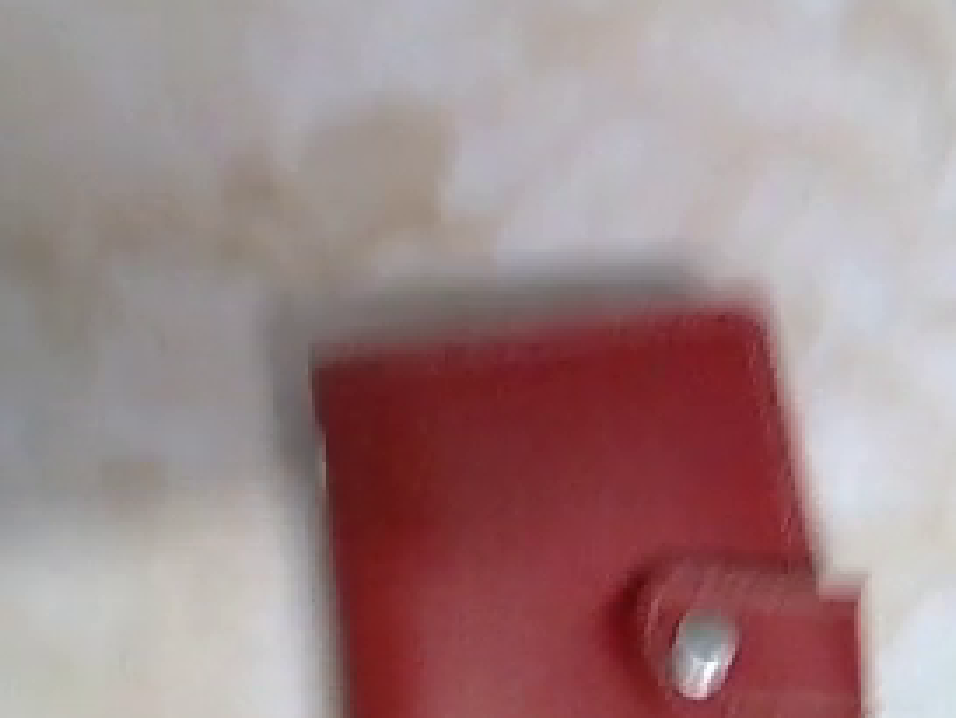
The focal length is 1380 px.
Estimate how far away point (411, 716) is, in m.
0.195
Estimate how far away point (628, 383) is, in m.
0.210
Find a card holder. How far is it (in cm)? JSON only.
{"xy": [597, 677], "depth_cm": 20.0}
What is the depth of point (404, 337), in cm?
22.0
